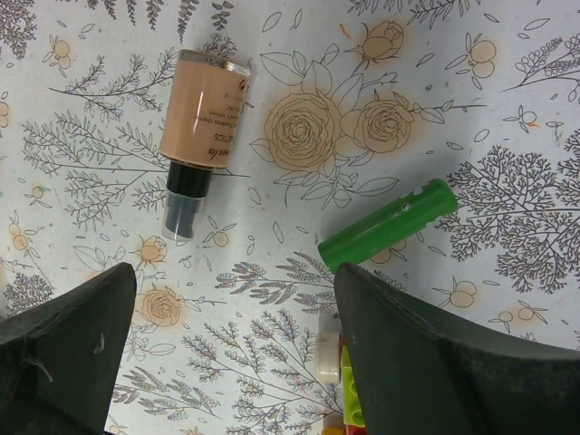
camera range to the peach bottle = 7.1 in.
the green cylinder end-to-end length = 2.7 in.
the peach bottle len = 3.9 in.
grip width for the green cylinder = 0.7 in.
